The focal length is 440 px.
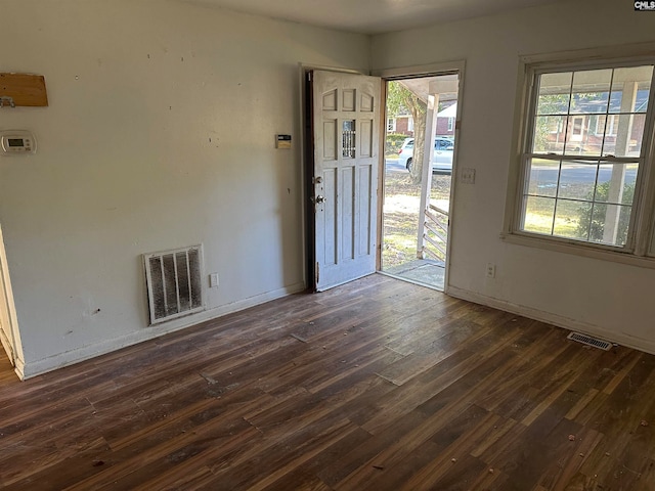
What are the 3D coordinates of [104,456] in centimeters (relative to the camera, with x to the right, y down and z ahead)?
(-108, 102, 213)

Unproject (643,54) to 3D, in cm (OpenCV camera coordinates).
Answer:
(207, -125, 288)

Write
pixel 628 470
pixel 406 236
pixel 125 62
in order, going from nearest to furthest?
1. pixel 628 470
2. pixel 125 62
3. pixel 406 236

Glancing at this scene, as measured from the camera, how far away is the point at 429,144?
5.57m

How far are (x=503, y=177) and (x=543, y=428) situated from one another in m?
2.07

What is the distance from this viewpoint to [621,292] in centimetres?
320

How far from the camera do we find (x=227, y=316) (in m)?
3.75

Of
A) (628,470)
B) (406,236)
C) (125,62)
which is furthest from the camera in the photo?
(406,236)

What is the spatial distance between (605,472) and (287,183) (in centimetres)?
303

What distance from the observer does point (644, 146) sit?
300 centimetres

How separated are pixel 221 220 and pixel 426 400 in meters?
2.09

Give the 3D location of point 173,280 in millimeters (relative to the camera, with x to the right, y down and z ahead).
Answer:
(-1190, 273, 3402)

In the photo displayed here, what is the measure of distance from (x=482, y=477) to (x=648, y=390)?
4.64 ft

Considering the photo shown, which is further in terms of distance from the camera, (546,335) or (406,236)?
(406,236)

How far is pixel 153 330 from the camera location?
11.0ft

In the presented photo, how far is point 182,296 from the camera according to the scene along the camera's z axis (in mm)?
3477

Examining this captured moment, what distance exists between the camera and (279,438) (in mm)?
2266

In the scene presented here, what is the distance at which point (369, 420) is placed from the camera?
7.88 ft

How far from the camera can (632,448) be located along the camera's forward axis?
219 cm

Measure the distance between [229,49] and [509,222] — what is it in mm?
2659

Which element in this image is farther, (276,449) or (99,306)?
(99,306)

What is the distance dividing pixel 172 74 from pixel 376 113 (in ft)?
6.68

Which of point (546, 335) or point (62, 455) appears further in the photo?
point (546, 335)
